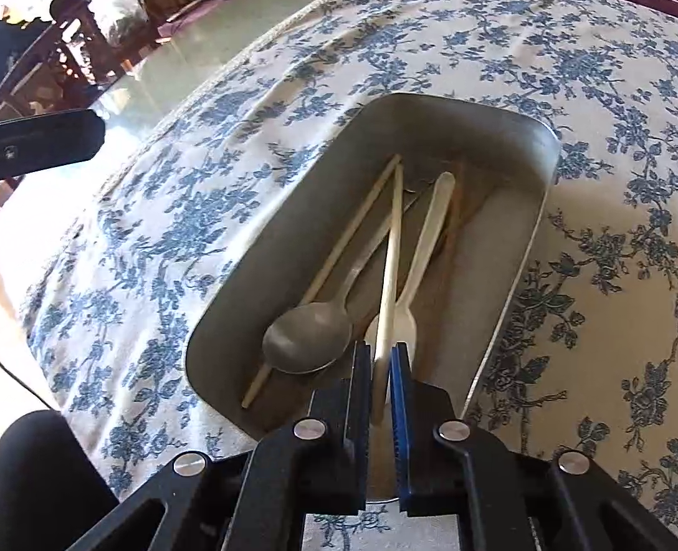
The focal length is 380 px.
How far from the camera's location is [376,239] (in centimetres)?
23.0

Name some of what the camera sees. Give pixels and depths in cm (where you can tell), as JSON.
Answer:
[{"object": "pale chopstick", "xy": [390, 264]}, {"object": "metal spoon", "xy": [309, 336], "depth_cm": 19.5}, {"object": "dark brown stick", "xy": [452, 227], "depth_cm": 21.9}, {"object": "worktop", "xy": [661, 102], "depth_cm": 22.8}, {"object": "metal tray", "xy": [511, 270]}]

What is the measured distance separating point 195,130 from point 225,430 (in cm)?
31.6

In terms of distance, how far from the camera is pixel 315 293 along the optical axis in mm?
221

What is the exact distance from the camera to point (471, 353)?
18.1 cm

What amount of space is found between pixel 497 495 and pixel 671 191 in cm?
25.8

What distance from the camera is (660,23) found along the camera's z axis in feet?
0.982

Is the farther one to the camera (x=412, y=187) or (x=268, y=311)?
(x=412, y=187)

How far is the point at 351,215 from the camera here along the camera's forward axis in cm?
24.0

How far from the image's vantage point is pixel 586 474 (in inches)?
2.31

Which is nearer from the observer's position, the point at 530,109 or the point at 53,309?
the point at 530,109

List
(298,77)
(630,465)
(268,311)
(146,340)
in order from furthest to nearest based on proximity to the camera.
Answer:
(298,77) > (146,340) > (268,311) > (630,465)

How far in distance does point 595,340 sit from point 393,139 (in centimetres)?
17.8

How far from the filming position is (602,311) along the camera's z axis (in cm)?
16.8

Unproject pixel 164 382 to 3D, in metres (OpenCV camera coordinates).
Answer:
(-0.112, 0.068, 0.222)

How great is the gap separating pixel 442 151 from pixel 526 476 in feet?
0.711

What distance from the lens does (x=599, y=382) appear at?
0.152 m

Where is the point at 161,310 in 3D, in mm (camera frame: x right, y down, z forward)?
(-127, 25, 253)
